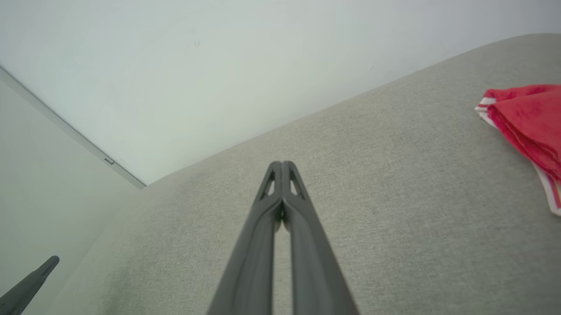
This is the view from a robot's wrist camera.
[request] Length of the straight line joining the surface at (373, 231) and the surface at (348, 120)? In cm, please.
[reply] Straight line: 21.8cm.
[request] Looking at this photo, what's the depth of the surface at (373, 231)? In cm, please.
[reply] 21.1cm, roughly.
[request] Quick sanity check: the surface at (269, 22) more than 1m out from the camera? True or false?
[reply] false
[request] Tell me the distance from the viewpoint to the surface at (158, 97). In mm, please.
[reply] It's about 704mm away.
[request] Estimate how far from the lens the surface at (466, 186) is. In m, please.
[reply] About 0.199m from the camera.
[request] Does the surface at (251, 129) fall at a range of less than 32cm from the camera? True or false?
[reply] false
